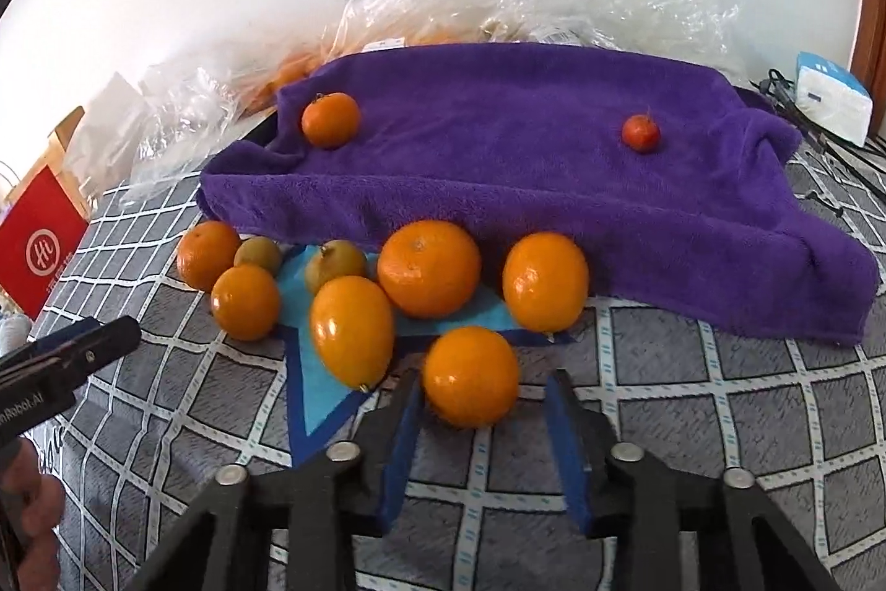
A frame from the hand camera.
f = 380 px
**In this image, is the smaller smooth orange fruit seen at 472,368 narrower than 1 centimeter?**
No

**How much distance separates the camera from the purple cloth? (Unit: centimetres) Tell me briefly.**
Close to 22.0 centimeters.

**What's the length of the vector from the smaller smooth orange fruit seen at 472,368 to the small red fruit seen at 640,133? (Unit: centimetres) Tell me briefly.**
About 16.7 centimeters apart.

